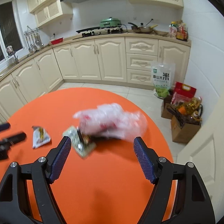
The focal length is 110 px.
| the red carton near (183, 94) depth (from camera) (cm) | 88.4 |
| the spot at pixel (179, 60) depth (from camera) (cm) | 101.4 |
| the spot at pixel (74, 150) depth (from camera) (cm) | 19.3 |
| the spot at pixel (79, 84) depth (from camera) (cm) | 170.8 |
| the spot at pixel (168, 108) depth (from camera) (cm) | 91.5 |
| the spot at pixel (20, 109) depth (from camera) (cm) | 30.6 |
| farther item, the spot at pixel (57, 153) vs the spot at pixel (165, 157) | spot at pixel (165, 157) |
| the red carton near (183, 94)–the spot at pixel (168, 108) distance (cm) | 23.4 |
